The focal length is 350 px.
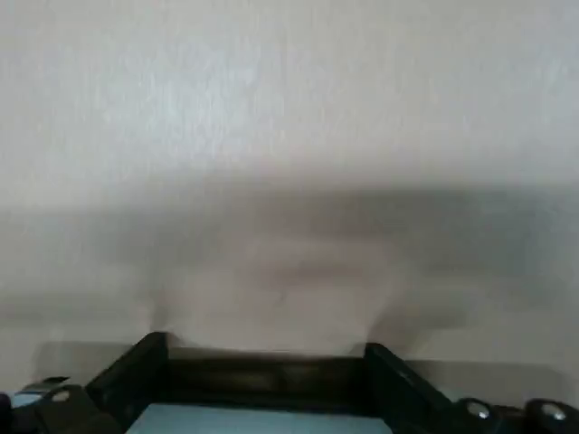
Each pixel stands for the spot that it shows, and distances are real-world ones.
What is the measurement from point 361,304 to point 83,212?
110mm

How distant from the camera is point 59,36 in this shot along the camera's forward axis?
4.91 inches

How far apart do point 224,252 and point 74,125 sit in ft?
0.239

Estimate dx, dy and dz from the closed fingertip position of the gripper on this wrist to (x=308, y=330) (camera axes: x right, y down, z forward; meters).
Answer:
(0.015, -0.010, -0.024)

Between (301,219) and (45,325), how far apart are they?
0.114 m

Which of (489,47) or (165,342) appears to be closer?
(489,47)

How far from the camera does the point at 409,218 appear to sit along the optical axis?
4.79 inches

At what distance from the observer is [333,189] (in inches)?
4.84

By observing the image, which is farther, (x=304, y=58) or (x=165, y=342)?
(x=165, y=342)

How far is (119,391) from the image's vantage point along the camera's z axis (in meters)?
0.104

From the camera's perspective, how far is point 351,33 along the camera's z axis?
0.378 feet

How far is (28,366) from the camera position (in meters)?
0.146

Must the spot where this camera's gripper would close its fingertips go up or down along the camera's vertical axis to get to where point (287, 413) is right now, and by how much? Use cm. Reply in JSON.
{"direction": "down", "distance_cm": 2.2}

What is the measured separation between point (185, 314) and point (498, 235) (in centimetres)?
11.6

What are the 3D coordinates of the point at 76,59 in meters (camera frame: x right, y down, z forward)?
(-0.077, -0.059, 0.125)

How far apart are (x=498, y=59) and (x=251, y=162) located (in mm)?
87

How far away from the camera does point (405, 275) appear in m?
0.125

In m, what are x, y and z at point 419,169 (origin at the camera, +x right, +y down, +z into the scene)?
(0.043, -0.018, 0.117)

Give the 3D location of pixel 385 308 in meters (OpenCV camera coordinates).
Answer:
(0.034, 0.032, 0.128)

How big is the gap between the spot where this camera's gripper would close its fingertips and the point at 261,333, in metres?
0.024

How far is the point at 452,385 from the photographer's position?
0.129 metres

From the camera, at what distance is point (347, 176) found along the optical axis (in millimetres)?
122

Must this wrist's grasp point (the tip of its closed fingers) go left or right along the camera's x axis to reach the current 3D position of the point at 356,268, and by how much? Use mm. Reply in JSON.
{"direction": "right", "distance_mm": 32}

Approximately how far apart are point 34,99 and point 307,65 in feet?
0.332
